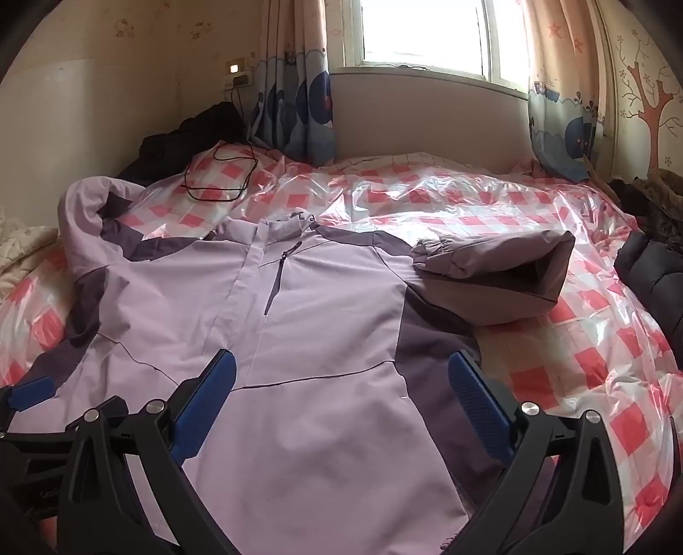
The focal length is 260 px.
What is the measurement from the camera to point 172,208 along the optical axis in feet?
1.990

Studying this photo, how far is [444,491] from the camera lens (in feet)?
0.486

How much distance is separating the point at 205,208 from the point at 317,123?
512 mm

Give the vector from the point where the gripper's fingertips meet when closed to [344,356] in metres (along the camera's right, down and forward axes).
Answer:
(0.003, 0.050, 0.153)

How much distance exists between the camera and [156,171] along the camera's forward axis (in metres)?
0.599

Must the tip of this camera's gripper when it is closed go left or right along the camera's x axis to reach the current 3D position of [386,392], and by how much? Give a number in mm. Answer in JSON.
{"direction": "right", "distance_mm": 44}

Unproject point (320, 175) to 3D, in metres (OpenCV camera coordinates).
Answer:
(-0.065, -0.337, 0.815)

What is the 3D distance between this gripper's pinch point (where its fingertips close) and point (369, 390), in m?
0.141

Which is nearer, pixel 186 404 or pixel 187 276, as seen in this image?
pixel 186 404

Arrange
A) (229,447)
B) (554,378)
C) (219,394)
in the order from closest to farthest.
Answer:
(219,394), (229,447), (554,378)

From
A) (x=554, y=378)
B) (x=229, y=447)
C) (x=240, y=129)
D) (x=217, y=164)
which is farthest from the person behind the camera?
(x=240, y=129)

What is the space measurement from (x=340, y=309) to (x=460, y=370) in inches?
10.43

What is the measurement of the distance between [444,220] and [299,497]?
2.003ft

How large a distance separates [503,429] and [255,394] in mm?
230

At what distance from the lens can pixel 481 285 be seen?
35.8cm

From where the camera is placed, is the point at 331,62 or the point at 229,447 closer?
the point at 229,447

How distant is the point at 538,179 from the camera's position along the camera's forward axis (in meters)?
0.803

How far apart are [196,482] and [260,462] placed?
0.066m

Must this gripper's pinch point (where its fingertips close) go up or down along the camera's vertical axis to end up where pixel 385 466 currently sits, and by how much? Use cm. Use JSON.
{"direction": "down", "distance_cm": 12.0}

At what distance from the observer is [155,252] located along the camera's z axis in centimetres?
44.6

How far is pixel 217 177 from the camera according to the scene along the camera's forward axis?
68.9 centimetres

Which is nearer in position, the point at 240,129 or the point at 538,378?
the point at 538,378

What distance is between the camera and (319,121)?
83.8cm

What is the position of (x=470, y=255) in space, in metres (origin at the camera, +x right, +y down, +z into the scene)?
(0.191, -0.034, 0.355)

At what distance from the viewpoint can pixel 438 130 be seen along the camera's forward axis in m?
0.916

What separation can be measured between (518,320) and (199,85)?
1433 millimetres

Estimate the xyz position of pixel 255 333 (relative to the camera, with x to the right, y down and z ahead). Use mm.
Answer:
(-104, 68, 305)
